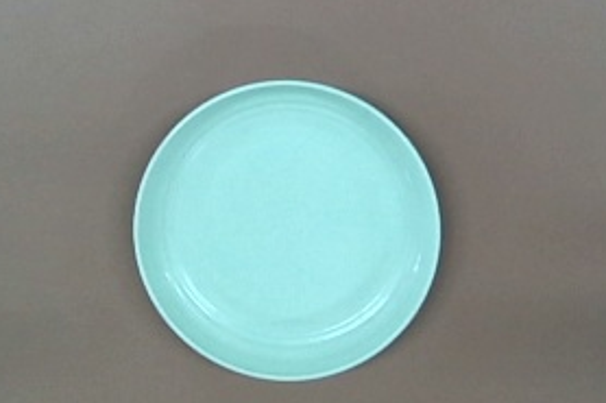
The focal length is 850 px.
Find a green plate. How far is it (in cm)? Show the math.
Location: (286, 214)
Endpoints: (179, 123), (394, 337)
Size in pixels = √((394 - 179)² + (337 - 123)²) = 303 px
Actual size ≈ 19.8 cm
Depth = focal length × actual size / size in pixels = 850 × 19.8 / 303 = 55.5 cm
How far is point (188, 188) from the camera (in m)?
0.559
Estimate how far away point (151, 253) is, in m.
0.557
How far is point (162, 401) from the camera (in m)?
0.589
